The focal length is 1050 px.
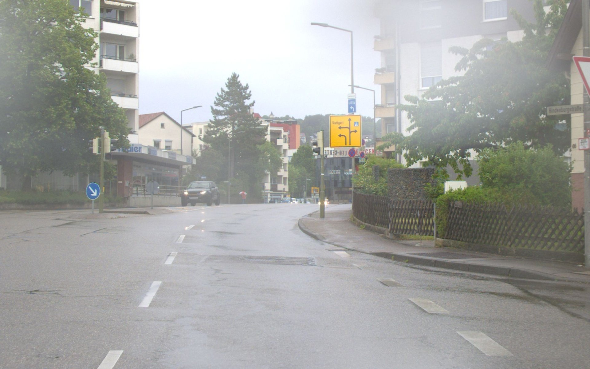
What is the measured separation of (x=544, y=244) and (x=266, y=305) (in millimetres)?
8201

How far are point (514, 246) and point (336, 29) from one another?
29744 millimetres

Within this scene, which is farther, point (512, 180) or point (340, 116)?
point (340, 116)

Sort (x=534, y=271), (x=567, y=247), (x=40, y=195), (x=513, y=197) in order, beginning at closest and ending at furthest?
(x=534, y=271) < (x=567, y=247) < (x=513, y=197) < (x=40, y=195)

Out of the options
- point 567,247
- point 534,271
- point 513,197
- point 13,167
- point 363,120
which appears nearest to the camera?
point 534,271

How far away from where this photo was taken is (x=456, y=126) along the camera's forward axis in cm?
2773

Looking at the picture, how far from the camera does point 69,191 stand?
6166cm

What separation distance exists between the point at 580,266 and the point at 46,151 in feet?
156

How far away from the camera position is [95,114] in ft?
202

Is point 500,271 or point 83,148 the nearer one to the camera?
point 500,271

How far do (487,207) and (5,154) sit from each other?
43.9 meters

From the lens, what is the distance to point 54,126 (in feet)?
196

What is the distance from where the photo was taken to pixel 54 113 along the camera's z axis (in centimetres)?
6055

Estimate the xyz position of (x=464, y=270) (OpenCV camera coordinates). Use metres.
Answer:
(2.97, 1.54, 18.21)

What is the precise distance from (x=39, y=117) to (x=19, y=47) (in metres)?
4.63

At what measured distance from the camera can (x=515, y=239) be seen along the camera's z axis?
19.7 m

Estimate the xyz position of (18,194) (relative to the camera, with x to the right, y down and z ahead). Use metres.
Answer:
(-15.27, 0.76, 58.50)

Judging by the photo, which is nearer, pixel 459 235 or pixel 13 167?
pixel 459 235

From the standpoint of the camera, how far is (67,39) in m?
61.8

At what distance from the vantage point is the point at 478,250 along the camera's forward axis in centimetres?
2074

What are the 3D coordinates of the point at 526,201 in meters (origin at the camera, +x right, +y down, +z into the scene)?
(4.82, 0.42, 21.70)

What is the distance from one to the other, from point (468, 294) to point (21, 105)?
52.0 meters

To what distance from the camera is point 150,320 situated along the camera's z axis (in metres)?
10.9
